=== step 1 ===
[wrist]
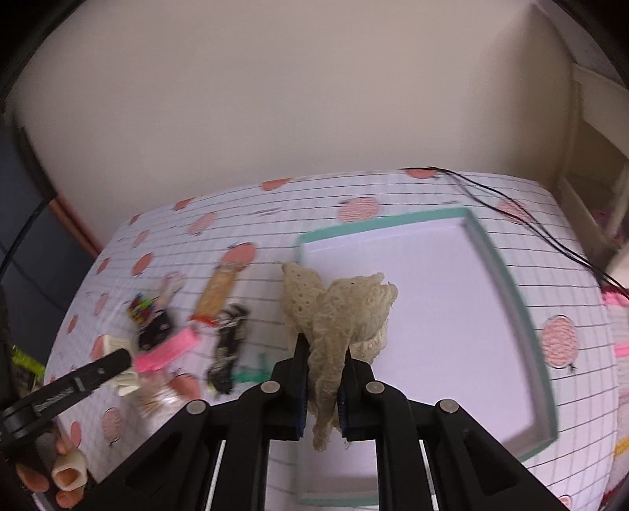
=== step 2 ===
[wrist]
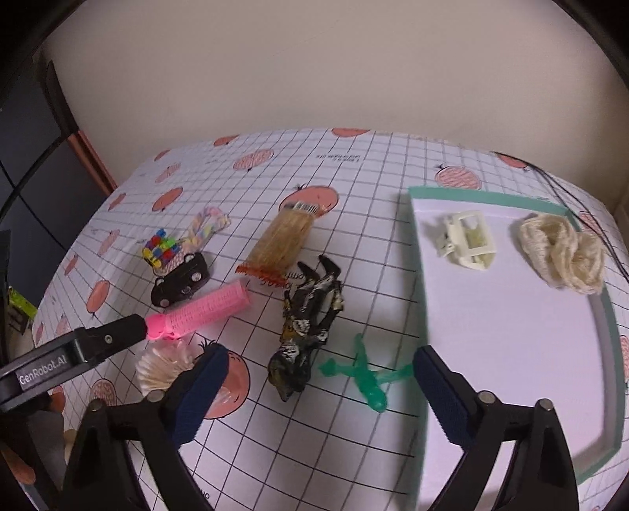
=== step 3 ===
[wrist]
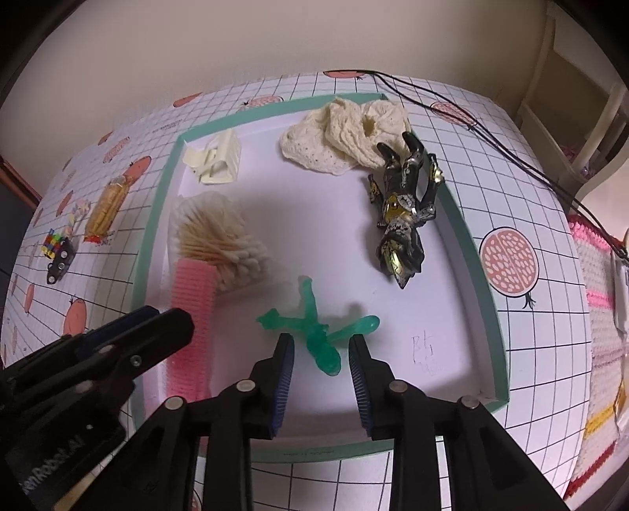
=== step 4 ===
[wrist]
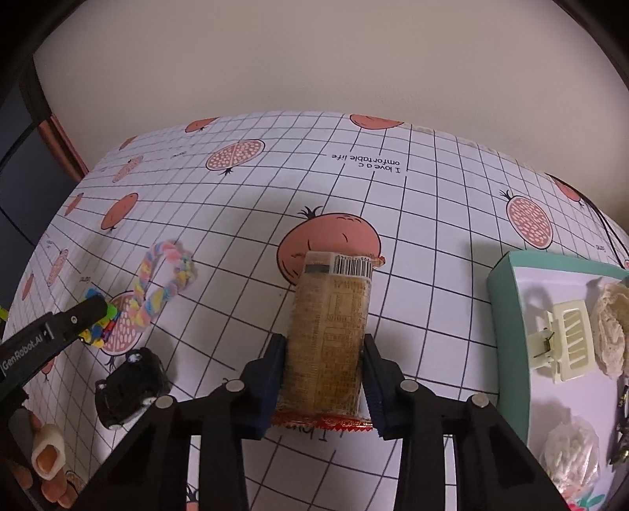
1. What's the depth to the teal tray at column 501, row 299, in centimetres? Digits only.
11.6
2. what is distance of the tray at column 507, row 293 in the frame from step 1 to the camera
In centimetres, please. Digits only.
20.1
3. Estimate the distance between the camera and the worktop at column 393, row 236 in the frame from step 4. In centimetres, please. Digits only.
16.3
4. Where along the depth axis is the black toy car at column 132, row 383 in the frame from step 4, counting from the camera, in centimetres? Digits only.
10.1
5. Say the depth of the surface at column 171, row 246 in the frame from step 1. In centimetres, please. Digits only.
44.9
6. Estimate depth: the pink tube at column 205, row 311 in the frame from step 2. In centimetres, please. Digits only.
18.9
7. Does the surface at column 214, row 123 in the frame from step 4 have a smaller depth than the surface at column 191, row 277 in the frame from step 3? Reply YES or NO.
NO
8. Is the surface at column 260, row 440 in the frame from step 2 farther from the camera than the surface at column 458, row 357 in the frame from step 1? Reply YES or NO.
NO
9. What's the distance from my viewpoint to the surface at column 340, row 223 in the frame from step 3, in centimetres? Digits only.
17.2
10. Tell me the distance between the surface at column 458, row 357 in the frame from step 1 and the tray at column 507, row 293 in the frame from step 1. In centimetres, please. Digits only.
9.0
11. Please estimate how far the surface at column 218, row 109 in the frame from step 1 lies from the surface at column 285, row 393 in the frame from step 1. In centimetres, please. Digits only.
55.0
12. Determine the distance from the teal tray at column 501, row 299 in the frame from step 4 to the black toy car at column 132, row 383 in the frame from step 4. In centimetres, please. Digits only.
22.7
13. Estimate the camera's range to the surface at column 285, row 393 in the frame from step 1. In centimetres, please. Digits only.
7.4
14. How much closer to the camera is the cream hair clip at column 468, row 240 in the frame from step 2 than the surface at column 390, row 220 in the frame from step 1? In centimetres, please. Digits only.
11.5
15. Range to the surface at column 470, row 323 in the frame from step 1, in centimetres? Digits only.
20.8
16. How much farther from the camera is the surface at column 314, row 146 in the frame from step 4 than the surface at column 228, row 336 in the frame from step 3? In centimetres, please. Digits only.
8.1
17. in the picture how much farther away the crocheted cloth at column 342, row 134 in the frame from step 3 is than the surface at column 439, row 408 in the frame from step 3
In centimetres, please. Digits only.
8.4
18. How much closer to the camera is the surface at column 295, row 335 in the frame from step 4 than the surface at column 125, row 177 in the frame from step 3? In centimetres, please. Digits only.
11.8
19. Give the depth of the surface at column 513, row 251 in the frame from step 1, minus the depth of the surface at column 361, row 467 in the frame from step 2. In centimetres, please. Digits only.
11.7
